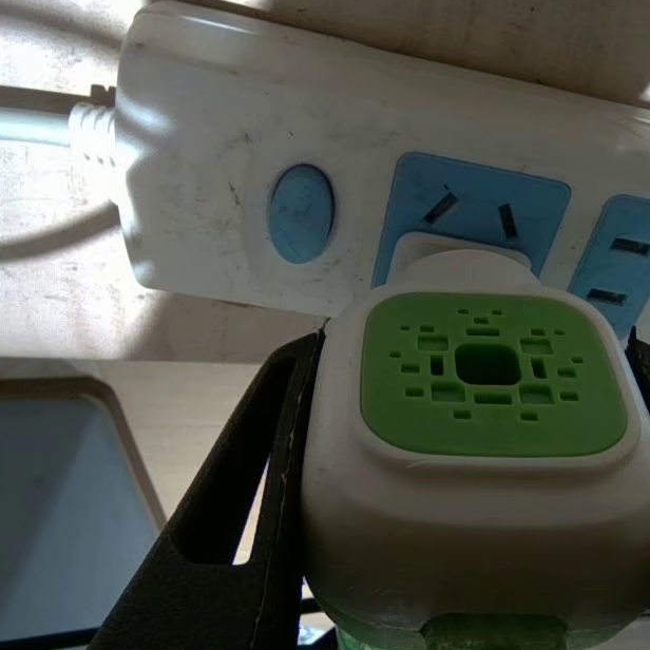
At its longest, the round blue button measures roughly 21 millimeters.
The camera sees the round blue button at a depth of 137 millimeters.
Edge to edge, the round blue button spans 13 millimeters.
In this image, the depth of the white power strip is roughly 125 millimeters.
